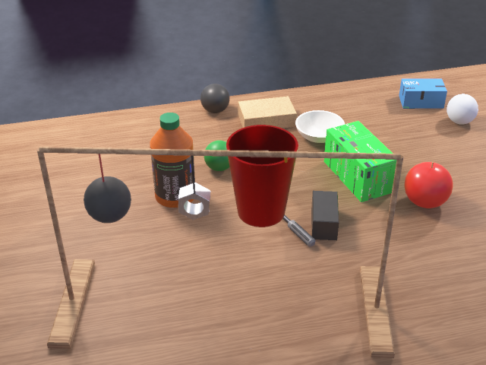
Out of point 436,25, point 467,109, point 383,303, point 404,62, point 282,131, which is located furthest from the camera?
point 436,25

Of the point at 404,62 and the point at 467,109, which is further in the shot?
the point at 404,62

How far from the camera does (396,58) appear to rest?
3469mm

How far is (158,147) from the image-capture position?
44.15 inches

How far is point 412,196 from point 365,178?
0.080 meters

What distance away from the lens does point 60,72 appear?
3371 millimetres

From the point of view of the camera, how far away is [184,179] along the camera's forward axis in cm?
115.5

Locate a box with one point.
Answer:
(360, 172)

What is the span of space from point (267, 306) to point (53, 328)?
0.292m

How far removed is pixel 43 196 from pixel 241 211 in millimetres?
441

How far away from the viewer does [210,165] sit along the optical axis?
1.236 metres

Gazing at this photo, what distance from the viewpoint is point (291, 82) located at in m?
3.290

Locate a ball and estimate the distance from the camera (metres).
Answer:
[107, 199], 0.869 metres

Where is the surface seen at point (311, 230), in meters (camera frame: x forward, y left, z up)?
(1.128, -0.107, -0.074)

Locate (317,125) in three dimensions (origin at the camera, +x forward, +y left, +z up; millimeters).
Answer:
(1363, -141, 108)

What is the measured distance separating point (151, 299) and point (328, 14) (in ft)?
10.131

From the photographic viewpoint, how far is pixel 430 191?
3.718 feet

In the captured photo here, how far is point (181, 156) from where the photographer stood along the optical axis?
1.125 metres

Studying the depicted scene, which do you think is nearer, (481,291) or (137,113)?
(481,291)
